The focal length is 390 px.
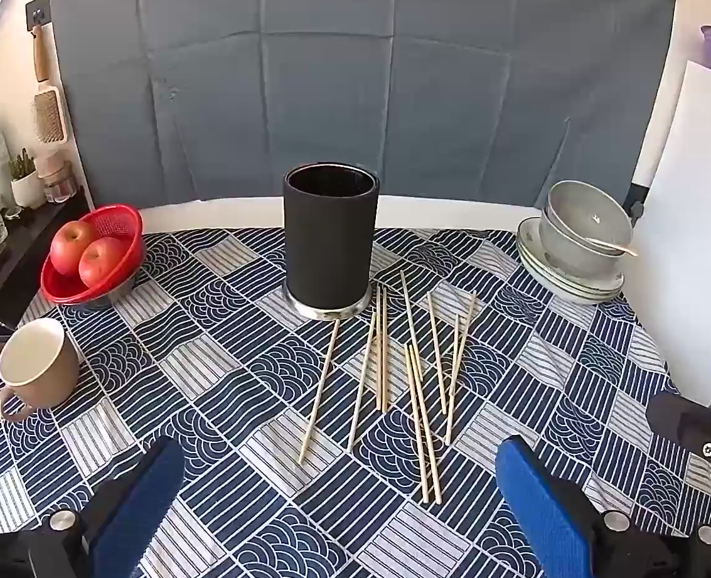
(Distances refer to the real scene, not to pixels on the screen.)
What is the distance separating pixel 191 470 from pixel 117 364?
176mm

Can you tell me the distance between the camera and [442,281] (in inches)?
21.87

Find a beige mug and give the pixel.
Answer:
[35, 370]

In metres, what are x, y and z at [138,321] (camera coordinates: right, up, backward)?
(-0.285, -0.036, -0.452)

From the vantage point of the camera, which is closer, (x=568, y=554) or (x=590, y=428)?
(x=568, y=554)

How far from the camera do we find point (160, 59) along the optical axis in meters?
0.50

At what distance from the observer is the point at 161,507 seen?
0.279 feet

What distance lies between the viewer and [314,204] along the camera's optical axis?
39.0cm

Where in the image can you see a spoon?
(612, 245)

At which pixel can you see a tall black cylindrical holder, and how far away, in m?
[331, 239], 0.416 m

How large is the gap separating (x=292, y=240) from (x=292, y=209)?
0.04m

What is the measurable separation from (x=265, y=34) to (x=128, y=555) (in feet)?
2.15

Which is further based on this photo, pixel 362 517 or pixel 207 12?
pixel 207 12

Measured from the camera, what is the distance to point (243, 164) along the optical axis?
65.8cm

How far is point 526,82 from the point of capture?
0.58 meters

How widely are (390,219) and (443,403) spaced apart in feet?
1.29

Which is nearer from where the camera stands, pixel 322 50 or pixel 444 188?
pixel 322 50

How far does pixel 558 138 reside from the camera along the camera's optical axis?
0.66 m

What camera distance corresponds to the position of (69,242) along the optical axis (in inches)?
17.02

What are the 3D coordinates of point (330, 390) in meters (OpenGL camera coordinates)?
(-0.026, -0.107, -0.401)
